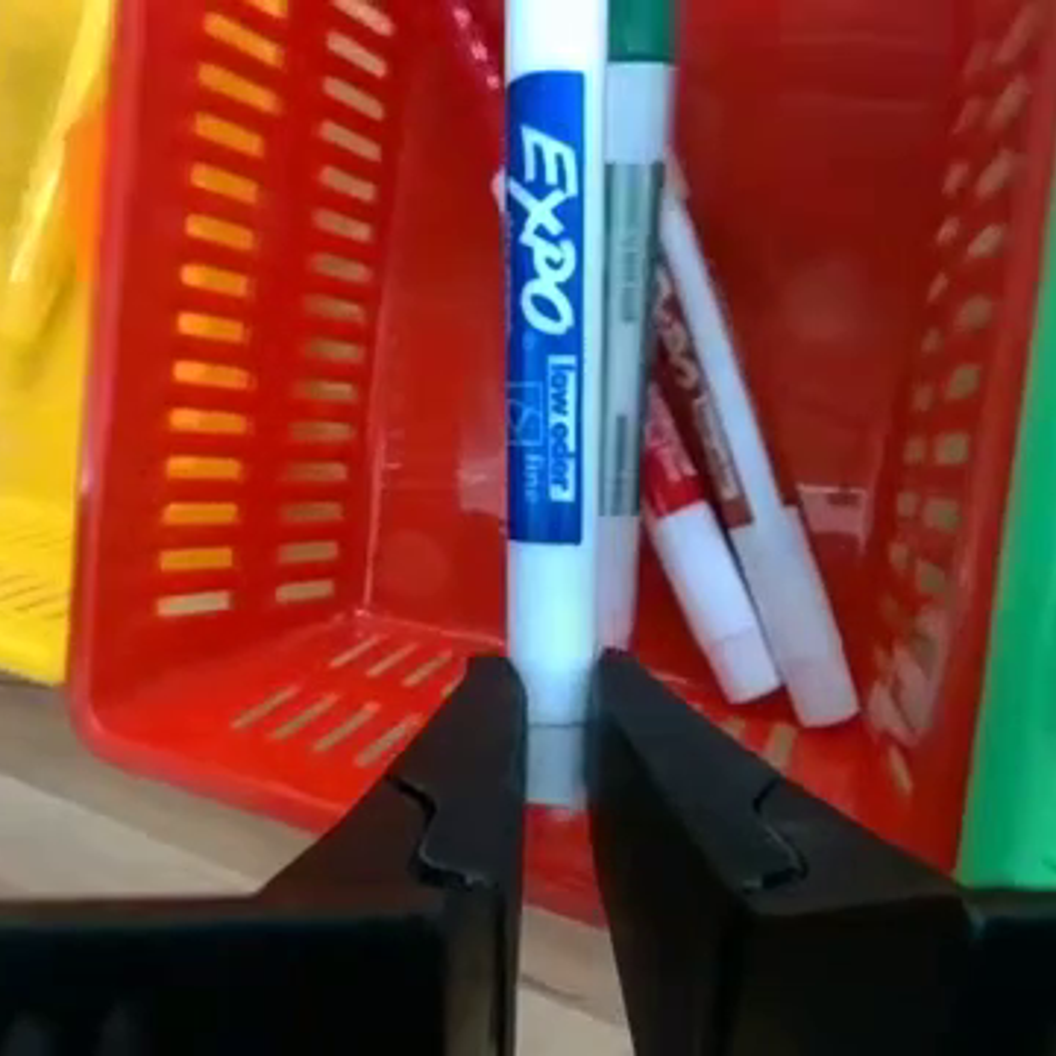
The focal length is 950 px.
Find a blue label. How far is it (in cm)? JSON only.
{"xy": [547, 162], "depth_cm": 9.6}
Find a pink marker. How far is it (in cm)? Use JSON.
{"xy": [676, 511], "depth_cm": 14.1}
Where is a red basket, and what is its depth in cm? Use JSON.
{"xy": [291, 511], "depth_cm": 16.2}
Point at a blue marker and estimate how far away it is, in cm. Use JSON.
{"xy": [573, 508], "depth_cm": 9.9}
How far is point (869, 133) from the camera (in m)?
0.136
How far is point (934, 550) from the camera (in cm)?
10.8
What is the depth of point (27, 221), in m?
0.206
